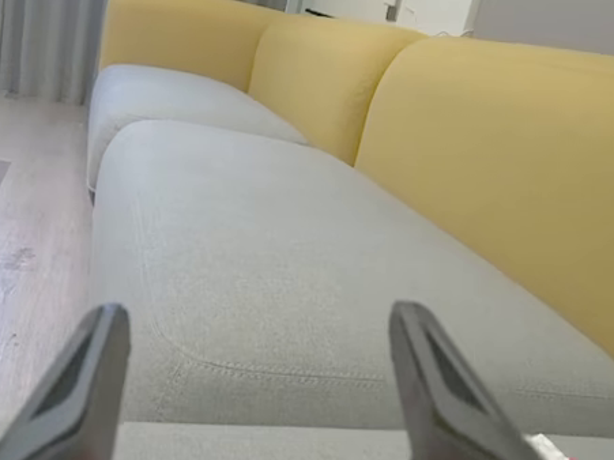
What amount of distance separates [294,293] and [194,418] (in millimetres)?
179

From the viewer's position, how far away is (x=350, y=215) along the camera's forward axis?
0.991m

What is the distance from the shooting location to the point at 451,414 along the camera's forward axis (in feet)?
0.268

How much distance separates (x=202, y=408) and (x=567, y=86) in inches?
30.97

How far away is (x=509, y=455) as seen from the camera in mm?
76

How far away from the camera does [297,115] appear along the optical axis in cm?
208.5

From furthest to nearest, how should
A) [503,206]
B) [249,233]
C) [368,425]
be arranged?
[503,206] → [249,233] → [368,425]

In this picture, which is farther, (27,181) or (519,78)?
(27,181)

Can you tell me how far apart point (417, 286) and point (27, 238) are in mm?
1126

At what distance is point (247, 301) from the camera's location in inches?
25.02

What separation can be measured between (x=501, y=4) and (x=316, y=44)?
21.78 inches

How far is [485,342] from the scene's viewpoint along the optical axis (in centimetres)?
68.9

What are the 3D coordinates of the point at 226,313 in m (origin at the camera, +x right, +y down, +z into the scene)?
(-0.075, 0.078, 0.613)

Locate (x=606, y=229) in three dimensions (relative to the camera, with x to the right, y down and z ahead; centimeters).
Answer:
(38.4, 0.1, 88.8)

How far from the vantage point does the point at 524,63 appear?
1.186m

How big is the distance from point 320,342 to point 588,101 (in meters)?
0.613

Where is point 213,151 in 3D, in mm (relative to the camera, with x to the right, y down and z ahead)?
(-173, -142, 1218)

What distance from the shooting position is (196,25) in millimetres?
2655

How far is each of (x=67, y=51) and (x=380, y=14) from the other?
67.84 inches

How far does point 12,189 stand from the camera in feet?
6.188

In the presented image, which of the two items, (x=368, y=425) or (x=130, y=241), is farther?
(x=130, y=241)

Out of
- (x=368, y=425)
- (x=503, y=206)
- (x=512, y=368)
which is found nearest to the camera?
(x=368, y=425)

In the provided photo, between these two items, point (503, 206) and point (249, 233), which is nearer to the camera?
point (249, 233)
